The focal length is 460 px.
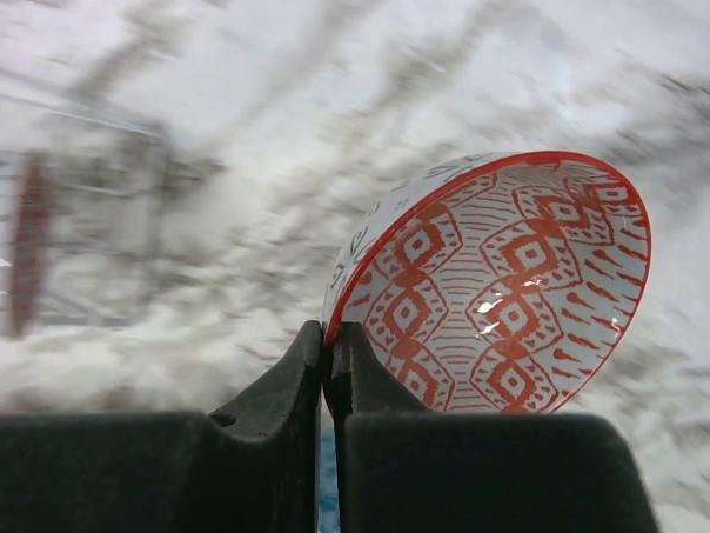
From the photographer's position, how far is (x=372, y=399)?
0.271 ft

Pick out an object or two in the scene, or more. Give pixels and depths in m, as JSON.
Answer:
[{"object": "red bowl", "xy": [504, 293], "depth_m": 0.192}]

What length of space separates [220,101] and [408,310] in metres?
0.208

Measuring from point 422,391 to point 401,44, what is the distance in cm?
19.6

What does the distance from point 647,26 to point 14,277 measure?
346 millimetres

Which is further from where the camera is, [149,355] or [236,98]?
[149,355]

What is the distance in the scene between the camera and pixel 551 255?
18.6 cm

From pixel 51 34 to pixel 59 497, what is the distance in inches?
15.88

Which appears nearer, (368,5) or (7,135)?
(368,5)

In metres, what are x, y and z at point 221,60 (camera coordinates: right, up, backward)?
(-0.086, 0.133, -0.299)

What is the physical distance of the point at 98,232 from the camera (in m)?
0.363

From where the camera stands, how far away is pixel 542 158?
0.136m

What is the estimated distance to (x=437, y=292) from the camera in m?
0.188

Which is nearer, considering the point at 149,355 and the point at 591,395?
the point at 591,395

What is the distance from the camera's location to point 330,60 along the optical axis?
0.918 feet

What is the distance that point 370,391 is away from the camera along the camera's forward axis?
87mm

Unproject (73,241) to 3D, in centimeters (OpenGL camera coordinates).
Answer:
(-22.9, 2.0, -37.3)

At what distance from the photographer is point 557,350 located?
19.1cm
